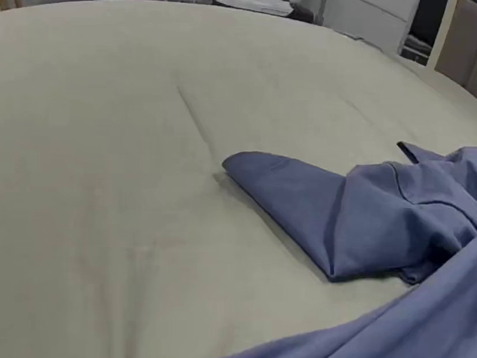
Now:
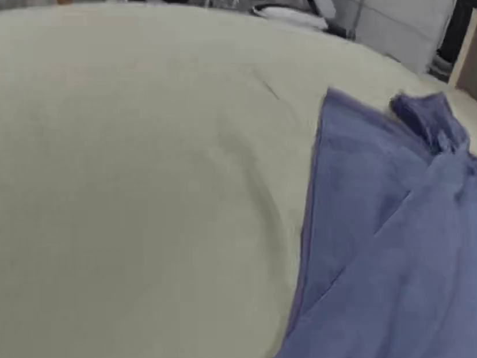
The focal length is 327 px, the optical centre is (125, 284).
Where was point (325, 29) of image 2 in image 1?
[291, 13]
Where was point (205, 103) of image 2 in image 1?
[67, 169]
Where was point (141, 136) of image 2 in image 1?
out of view
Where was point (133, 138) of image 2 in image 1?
out of view
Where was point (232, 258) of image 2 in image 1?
out of view
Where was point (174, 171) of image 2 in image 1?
out of view
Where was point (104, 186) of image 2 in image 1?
out of view
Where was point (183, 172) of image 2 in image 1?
out of view
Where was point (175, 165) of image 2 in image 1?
out of view
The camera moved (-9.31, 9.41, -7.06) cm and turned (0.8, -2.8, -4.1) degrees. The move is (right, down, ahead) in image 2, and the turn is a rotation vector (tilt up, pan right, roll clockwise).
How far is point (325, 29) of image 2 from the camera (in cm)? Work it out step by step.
In image 1: (291, 13)
Lens distortion: too large to triangulate
Depth: about 152.7 cm
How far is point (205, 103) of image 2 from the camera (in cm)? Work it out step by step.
In image 1: (67, 169)
Lens distortion: too large to triangulate
Depth: about 26.3 cm
